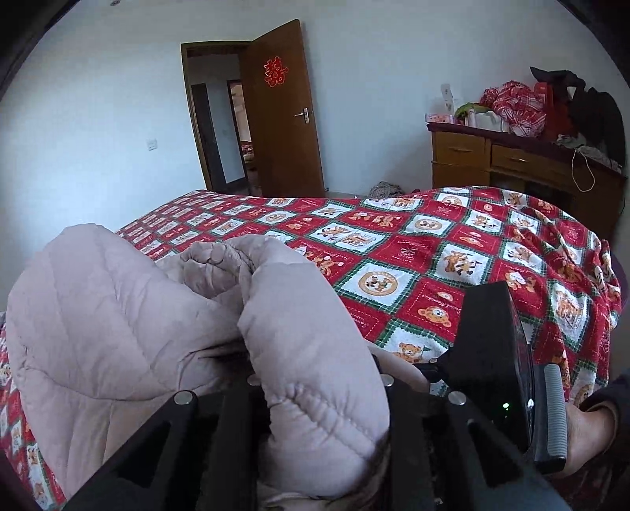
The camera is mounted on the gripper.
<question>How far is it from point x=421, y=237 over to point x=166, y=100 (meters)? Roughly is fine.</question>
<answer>roughly 2.37 m</answer>
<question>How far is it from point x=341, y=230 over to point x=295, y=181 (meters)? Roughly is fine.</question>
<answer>roughly 2.16 m</answer>
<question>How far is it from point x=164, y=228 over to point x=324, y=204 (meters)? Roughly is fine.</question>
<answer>roughly 0.54 m</answer>
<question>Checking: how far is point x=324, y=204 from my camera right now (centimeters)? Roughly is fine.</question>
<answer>Roughly 62 cm.</answer>
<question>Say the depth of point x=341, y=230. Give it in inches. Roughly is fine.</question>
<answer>Depth: 19 in.</answer>
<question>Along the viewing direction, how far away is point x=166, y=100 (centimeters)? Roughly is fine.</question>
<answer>That's 145 cm.</answer>
